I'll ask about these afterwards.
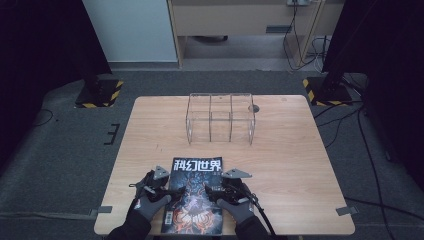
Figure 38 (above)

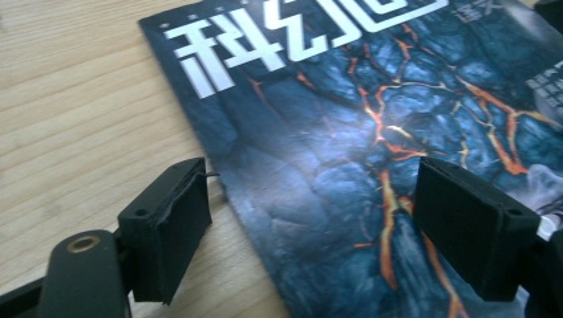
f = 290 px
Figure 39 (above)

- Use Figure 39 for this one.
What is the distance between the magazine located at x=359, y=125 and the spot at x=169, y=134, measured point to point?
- About 7.7 cm, straight-line.
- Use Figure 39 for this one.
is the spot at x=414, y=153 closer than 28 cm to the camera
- Yes
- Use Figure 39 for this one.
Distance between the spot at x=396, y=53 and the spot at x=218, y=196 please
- About 10.5 cm.
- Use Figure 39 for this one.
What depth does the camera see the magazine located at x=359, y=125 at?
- About 11.8 cm.
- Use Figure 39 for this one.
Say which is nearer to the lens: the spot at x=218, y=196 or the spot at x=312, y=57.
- It looks like the spot at x=218, y=196 is nearer.
